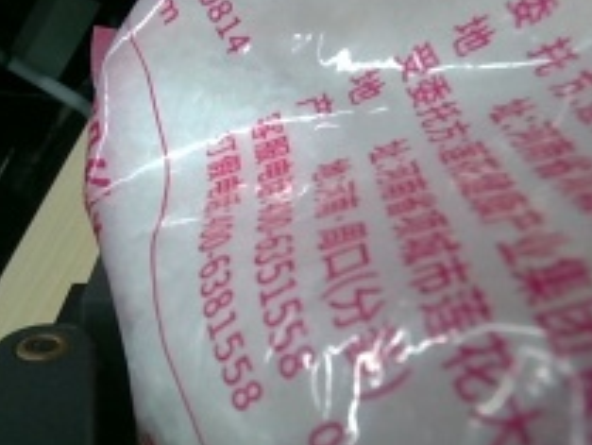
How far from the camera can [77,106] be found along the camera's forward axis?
1.65 metres

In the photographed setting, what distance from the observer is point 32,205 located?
155.2 centimetres

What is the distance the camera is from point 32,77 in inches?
60.97

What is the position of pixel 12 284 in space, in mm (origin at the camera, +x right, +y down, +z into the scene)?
(-217, 47, 447)

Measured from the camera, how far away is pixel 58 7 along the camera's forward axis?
4.992 ft

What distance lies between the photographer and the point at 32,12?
4.985ft

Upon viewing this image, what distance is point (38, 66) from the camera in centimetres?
155.5

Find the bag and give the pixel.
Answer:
[474, 267]

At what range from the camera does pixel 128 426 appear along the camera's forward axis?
78 millimetres

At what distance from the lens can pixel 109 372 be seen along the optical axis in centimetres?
7.8
